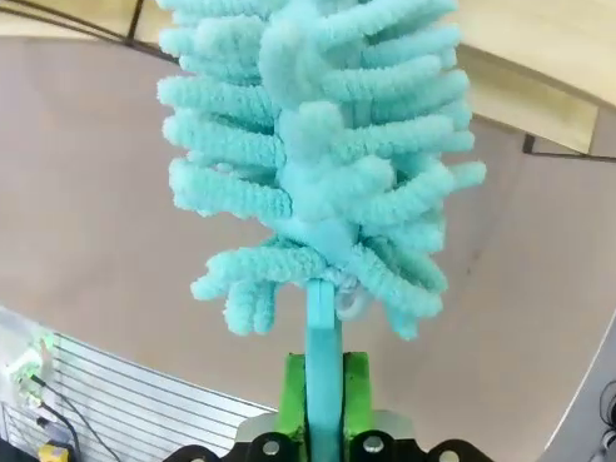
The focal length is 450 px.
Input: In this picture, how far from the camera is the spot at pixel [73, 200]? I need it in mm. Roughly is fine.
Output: 568 mm
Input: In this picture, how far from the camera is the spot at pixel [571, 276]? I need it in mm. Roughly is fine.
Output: 491 mm
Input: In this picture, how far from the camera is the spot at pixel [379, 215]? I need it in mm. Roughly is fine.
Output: 111 mm
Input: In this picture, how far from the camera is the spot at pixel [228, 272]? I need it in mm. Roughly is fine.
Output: 118 mm
